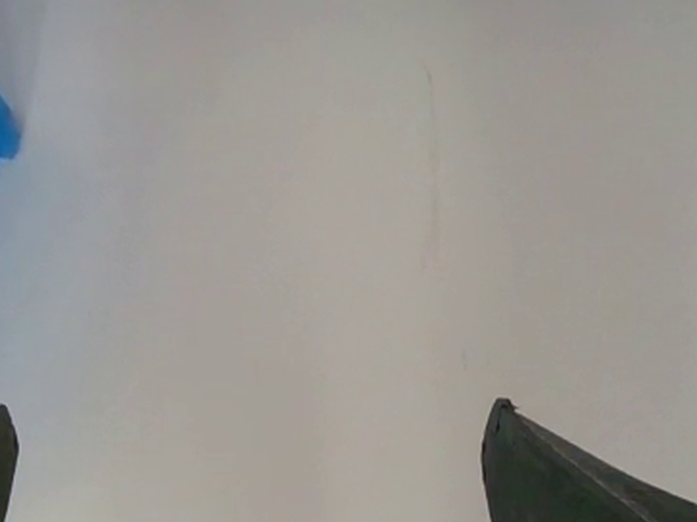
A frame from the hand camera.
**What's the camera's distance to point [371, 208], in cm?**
about 45.0 centimeters

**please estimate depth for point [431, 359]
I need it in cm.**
about 42.7 centimeters

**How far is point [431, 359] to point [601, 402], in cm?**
about 8.6 centimeters

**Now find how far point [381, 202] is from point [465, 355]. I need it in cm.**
about 9.3 centimeters

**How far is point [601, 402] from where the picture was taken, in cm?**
about 42.3 centimeters

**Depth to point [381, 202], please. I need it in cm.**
about 45.1 centimeters

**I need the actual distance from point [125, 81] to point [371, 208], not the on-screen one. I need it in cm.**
about 15.8 centimeters

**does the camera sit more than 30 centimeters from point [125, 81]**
yes

